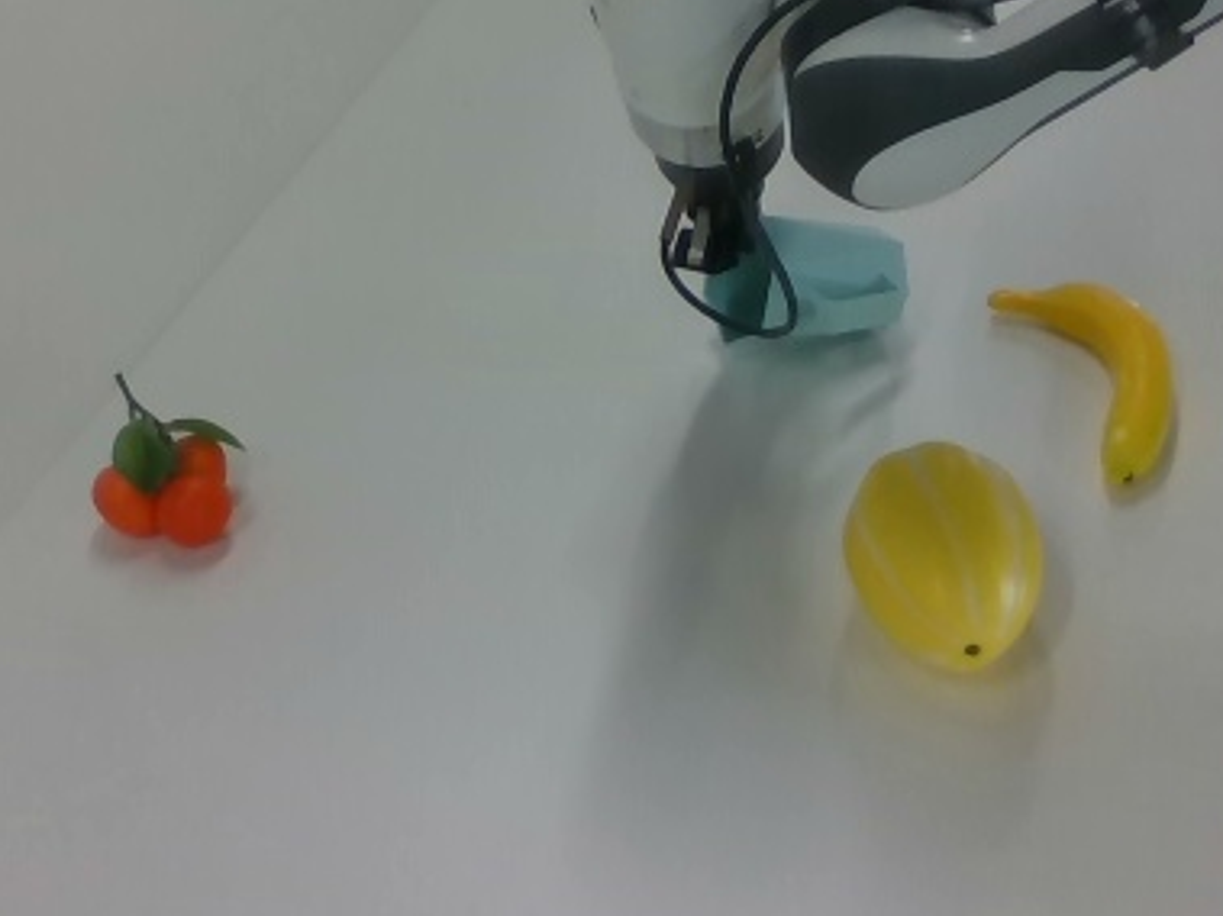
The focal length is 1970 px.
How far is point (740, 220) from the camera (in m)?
1.148
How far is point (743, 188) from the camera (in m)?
1.080
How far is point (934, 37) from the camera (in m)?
0.871
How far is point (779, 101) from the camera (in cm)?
101.9
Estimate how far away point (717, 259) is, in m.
1.119
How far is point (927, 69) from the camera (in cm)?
86.6
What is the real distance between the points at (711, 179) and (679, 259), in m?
0.070
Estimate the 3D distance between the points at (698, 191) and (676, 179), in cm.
1.5
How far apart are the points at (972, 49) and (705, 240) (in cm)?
27.3
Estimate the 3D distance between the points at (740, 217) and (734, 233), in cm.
2.6
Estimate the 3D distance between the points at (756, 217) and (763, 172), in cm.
13.4
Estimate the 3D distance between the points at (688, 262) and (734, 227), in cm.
5.6
